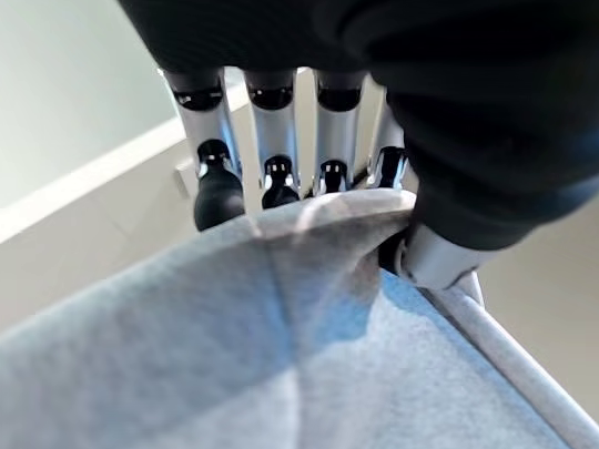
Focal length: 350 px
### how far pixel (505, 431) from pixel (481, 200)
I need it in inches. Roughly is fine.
3 in

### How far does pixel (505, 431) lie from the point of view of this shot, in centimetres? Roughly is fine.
10 cm

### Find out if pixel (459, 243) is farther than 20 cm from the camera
No

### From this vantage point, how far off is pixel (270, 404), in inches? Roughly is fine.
4 in

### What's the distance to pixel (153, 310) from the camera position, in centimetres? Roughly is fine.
10 cm

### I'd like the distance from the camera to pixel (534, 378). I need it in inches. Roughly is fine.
4 in

